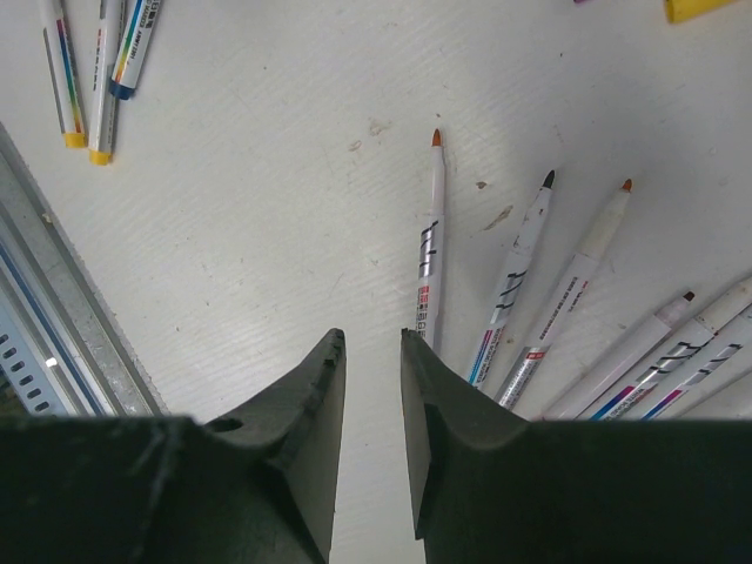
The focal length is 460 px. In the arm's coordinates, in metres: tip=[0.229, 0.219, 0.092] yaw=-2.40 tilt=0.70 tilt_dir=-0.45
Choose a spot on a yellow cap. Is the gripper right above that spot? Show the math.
Yellow cap: at (74, 140)
Going straight down, the gripper lands at: (421, 286)
Error right in the picture ≈ -0.193 m
Error up in the picture ≈ 0.071 m
Picture right, in the arm's axes = (cos(yaw), sin(yaw)) = (cos(-2.40), sin(-2.40)) = (-0.737, -0.675)
Picture up, in the arm's axes = (-sin(yaw), cos(yaw)) = (0.675, -0.737)
Move = error right × picture right + error up × picture up = -0.193 × (-0.737, -0.675) + 0.071 × (0.675, -0.737) = (0.190, 0.078) m
Target = tip + move = (0.229, 0.219) + (0.190, 0.078) = (0.419, 0.297) m
Distance to move = √(0.190² + 0.078²) = 0.205 m
Lined up (within 0.02 m)? 0.205 ≥ 0.02, so no
